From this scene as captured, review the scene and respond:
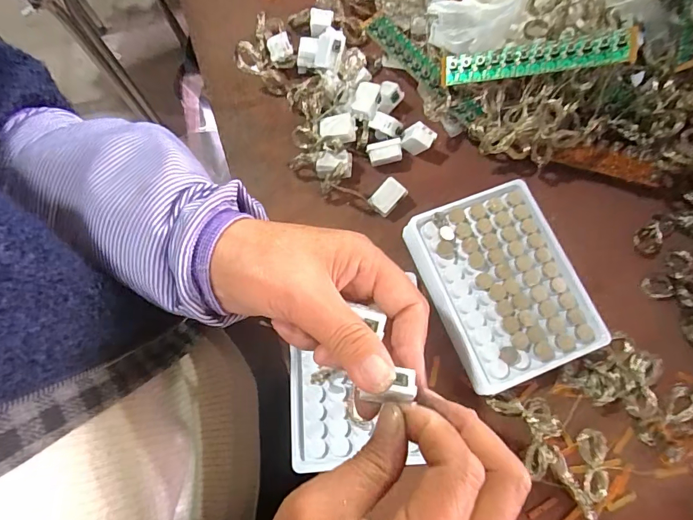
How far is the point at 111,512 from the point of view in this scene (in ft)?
0.721

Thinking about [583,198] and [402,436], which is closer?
[402,436]

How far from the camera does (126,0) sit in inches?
51.26

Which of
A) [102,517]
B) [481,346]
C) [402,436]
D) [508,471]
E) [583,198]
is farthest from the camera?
[583,198]

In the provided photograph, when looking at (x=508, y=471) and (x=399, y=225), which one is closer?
(x=508, y=471)

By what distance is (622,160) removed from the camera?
33.0 centimetres

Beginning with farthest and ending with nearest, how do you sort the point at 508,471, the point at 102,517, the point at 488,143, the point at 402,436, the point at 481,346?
1. the point at 488,143
2. the point at 481,346
3. the point at 102,517
4. the point at 402,436
5. the point at 508,471

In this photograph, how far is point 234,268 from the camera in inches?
8.43

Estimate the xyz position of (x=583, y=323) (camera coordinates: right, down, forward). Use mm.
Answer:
(161, 43, 284)

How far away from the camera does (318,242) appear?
221 mm

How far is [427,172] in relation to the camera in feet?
1.128

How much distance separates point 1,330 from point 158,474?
0.429ft

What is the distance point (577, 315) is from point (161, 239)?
0.878 ft

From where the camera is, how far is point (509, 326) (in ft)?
0.926

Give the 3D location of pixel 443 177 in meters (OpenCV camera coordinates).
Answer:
(0.080, -0.068, 0.345)

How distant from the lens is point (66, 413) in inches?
8.36

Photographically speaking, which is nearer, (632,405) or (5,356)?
(5,356)

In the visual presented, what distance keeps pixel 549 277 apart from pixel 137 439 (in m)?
0.289

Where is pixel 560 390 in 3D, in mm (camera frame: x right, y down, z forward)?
(154, 94, 302)

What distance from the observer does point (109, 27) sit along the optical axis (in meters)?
1.297

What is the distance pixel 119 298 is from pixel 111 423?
7.3cm

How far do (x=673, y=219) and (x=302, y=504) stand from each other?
13.51 inches

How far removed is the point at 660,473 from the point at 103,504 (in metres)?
0.351
